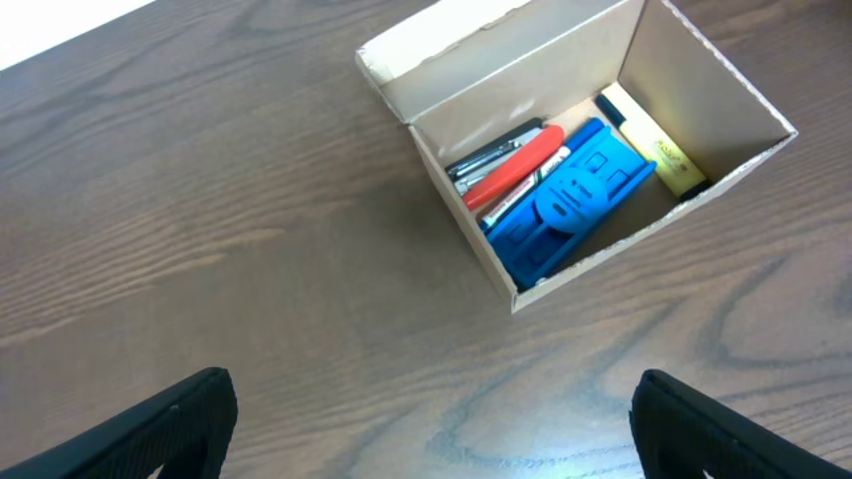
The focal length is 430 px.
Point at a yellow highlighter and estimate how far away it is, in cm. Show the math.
Position in the image: (679, 172)
Opposite edges: (639, 153), (663, 132)
Size in the image = sqrt((663 - 639)**2 + (153 - 132)**2) = 32 px
Physical size ~ 2.5 cm
Distance from the camera = focal length * physical size / size in the image = 430 * 2.5 / 32 = 33.6 cm
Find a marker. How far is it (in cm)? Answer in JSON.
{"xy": [593, 127], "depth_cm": 36.0}
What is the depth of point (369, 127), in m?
0.414
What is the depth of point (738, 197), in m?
0.336
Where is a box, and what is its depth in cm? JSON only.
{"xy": [486, 64], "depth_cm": 28.5}
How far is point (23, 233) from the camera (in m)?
0.455
